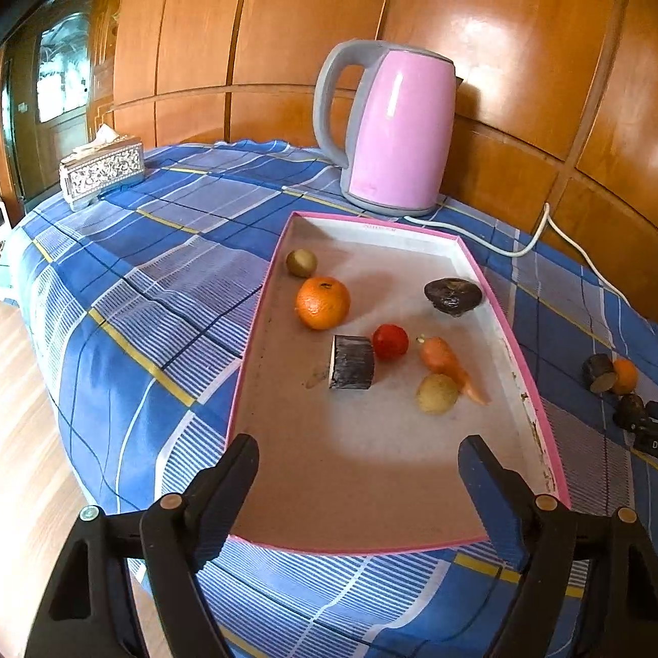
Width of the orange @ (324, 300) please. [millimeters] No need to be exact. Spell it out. thirty-eight millimetres
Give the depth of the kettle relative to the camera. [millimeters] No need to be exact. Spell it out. three hundred thirty-eight millimetres
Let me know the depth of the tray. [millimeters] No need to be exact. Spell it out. one hundred sixty-four millimetres
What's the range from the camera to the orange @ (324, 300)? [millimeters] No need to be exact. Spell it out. two hundred eight millimetres
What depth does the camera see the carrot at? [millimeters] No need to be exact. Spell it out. two hundred ten millimetres
